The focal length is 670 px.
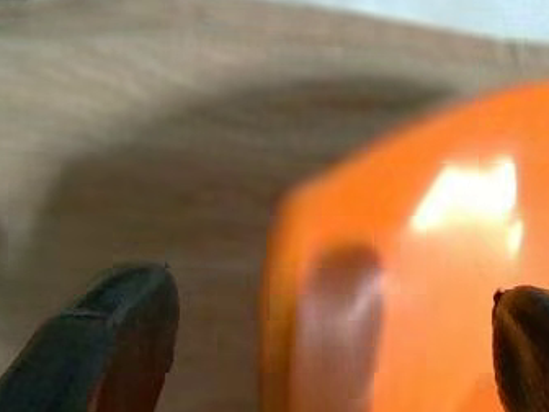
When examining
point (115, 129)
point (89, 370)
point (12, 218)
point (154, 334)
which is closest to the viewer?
point (89, 370)

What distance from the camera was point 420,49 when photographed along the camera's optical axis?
0.821 ft

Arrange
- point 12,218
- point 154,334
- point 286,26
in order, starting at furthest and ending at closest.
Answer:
1. point 286,26
2. point 12,218
3. point 154,334

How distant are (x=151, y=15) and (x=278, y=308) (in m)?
0.145

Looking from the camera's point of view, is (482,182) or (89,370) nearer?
(89,370)

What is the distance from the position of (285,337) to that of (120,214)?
0.283 feet

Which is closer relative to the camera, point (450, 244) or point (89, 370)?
point (89, 370)

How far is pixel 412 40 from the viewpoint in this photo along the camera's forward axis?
0.827 feet

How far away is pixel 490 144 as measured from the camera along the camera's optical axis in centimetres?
13.7

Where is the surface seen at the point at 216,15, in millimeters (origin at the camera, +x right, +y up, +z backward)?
(-20, 64, -228)

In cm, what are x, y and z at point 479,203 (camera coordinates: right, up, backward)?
(4.3, 0.0, -13.8)

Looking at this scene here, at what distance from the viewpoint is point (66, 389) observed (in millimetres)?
66

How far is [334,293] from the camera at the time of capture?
0.111 metres

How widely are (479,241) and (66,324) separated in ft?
0.308

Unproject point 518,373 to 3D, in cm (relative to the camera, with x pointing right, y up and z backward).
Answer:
(3.5, -2.4, -9.3)

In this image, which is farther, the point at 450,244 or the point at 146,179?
the point at 146,179

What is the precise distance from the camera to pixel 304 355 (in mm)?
101

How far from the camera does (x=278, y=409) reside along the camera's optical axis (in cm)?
9.5

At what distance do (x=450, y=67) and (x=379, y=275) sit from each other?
0.150 metres

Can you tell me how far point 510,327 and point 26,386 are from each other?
6.7 cm

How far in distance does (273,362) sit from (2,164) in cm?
10.4

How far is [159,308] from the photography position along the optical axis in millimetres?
95

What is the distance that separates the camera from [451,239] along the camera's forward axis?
0.444 feet
